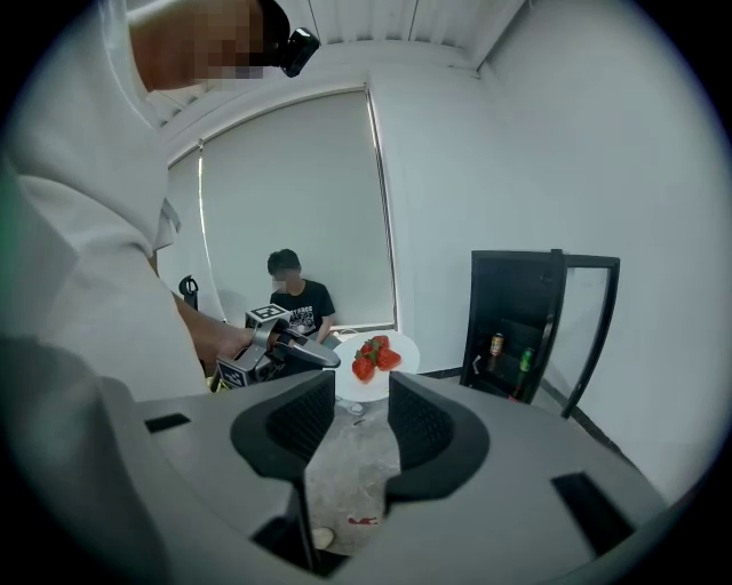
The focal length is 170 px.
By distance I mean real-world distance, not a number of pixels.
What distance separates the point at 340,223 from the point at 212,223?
4.010 ft

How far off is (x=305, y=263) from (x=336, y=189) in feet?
1.964

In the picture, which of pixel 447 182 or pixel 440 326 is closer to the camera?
pixel 447 182

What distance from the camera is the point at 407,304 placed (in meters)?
1.146

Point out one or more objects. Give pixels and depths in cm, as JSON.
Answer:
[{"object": "plate", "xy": [404, 346], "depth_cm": 25.7}, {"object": "strawberries", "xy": [371, 359], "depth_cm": 23.7}]

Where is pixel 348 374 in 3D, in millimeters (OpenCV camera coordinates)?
(-27, 124, 241)

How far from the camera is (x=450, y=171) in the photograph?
938mm

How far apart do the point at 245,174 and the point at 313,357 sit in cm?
166.4

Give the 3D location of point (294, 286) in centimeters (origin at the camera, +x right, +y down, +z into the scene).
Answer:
(-46.1, -2.7, 106.7)

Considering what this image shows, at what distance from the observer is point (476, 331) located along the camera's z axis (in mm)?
760

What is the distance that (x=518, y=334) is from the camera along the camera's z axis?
71.2 centimetres

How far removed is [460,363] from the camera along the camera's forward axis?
1.255m

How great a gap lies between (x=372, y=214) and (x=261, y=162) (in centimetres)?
102.6

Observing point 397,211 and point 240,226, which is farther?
point 240,226

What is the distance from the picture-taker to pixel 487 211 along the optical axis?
979mm

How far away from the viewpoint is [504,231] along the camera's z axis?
3.275 ft

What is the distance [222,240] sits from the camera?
1247 millimetres

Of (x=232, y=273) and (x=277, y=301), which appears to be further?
(x=232, y=273)
